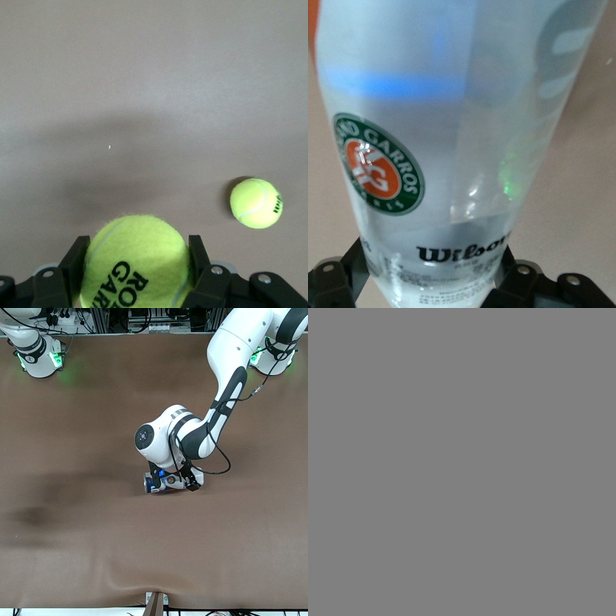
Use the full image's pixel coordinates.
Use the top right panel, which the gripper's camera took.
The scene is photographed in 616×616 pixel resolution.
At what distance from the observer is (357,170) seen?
0.073 m

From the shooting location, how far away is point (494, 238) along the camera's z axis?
0.310 feet

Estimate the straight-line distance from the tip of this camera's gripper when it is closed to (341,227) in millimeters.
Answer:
177

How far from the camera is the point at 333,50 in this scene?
0.215 feet

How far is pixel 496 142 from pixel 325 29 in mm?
58

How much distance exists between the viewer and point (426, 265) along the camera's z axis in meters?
0.090

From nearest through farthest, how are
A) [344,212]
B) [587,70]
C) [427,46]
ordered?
[427,46] → [587,70] → [344,212]

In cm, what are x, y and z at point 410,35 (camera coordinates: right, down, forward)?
(-1.3, -2.9, 6.0)

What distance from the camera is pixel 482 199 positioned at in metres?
0.082

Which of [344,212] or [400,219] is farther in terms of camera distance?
[344,212]

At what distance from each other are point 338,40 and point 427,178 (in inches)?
1.74

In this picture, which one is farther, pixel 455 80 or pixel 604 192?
pixel 604 192

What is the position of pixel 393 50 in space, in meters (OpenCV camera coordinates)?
(-0.017, -0.026, 0.062)

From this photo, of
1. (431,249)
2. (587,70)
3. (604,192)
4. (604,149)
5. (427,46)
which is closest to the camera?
(427,46)

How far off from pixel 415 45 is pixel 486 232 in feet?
0.207

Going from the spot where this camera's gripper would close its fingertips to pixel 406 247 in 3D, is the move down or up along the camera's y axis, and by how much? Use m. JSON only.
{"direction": "up", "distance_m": 0.030}

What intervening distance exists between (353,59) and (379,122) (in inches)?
0.68

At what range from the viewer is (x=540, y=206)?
216 mm

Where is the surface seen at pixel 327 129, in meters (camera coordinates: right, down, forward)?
(-0.115, -0.021, 0.206)

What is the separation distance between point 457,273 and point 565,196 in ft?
0.466

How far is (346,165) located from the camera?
78 mm

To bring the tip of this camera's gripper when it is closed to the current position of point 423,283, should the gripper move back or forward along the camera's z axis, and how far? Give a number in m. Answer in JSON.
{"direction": "back", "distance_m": 0.064}

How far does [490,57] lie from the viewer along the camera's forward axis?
0.216 ft

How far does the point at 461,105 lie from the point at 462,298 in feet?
0.281

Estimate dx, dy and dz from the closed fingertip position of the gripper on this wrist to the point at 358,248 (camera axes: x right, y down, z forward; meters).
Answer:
(-0.037, -0.013, -0.033)

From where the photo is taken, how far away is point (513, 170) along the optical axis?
0.086 metres

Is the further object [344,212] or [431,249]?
[344,212]
